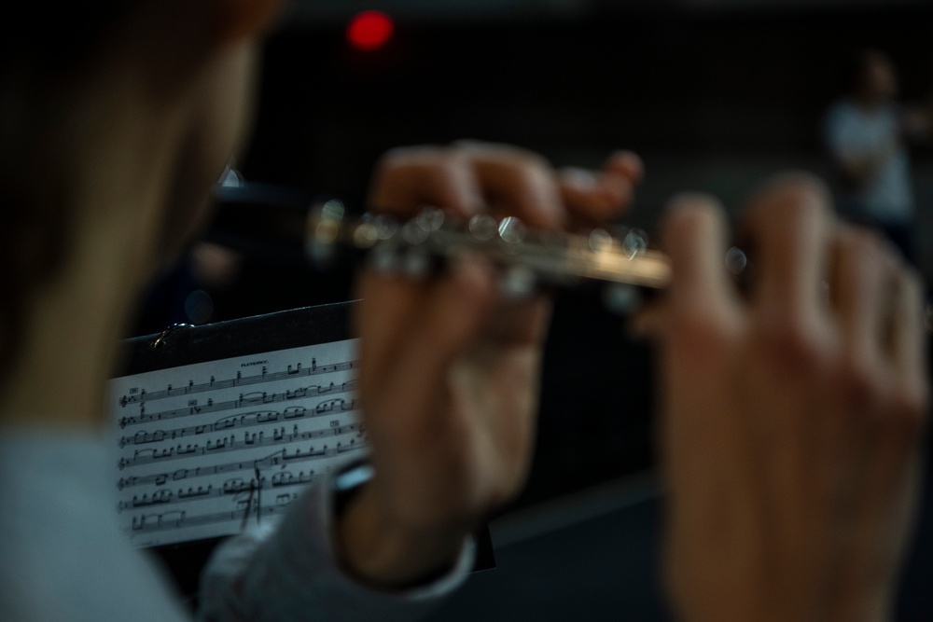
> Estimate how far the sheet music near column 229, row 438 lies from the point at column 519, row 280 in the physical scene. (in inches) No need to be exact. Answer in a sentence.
The vector from the point at column 519, row 280 to the sheet music near column 229, row 438 has a length of 13 inches.
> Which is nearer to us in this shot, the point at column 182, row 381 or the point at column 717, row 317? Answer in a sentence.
Between the point at column 717, row 317 and the point at column 182, row 381, the nearer to the camera turns out to be the point at column 717, row 317.
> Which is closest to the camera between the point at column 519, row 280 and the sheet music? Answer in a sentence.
Weighing the point at column 519, row 280 against the sheet music for camera distance, the nearer is the point at column 519, row 280.
